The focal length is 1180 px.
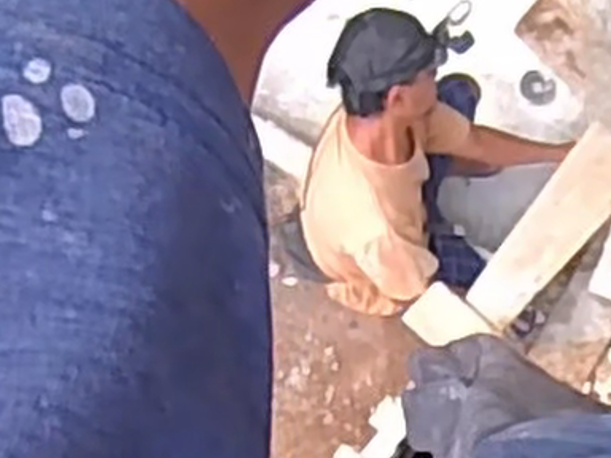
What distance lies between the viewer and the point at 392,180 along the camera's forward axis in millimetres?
2258

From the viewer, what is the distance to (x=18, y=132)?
138 mm

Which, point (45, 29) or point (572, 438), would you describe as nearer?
point (45, 29)

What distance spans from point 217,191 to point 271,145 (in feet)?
8.32

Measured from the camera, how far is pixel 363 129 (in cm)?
219.5

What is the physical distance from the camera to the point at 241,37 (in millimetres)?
182

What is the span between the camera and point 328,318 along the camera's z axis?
287.1 centimetres

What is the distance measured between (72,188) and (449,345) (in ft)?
2.14

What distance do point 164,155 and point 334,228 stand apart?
2153 millimetres

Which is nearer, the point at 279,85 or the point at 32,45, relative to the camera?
the point at 32,45

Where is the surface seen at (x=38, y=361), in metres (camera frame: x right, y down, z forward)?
(-0.028, 0.014, 0.123)

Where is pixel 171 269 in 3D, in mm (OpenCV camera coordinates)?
(-16, 5, 138)

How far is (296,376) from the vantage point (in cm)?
282.4

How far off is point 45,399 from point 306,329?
273.5 centimetres

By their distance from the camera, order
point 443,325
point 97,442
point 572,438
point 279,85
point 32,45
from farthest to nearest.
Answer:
point 279,85 > point 443,325 > point 572,438 > point 32,45 > point 97,442

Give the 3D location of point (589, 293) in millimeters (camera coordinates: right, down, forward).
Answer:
(679, 154, 2793)

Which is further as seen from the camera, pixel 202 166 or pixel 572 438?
pixel 572 438

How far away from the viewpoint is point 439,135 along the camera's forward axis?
2.34 meters

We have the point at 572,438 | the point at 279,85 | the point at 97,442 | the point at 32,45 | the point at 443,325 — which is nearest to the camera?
the point at 97,442

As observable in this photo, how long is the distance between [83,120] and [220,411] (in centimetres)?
3.9

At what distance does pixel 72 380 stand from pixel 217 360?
27 millimetres

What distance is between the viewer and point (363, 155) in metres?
2.21

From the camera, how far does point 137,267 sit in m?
0.14
